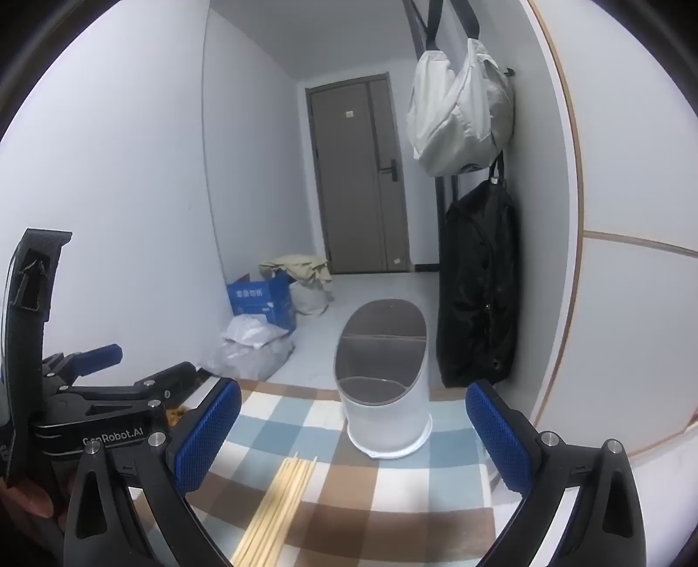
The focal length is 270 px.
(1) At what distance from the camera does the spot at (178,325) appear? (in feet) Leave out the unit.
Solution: 3.2
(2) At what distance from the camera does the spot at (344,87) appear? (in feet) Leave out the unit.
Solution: 6.2
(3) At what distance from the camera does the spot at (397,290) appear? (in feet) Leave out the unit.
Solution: 6.5
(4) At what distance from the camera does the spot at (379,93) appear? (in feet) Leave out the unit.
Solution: 6.1
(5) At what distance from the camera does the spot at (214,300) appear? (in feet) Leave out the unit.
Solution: 4.0
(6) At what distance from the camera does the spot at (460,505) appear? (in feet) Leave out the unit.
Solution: 0.7
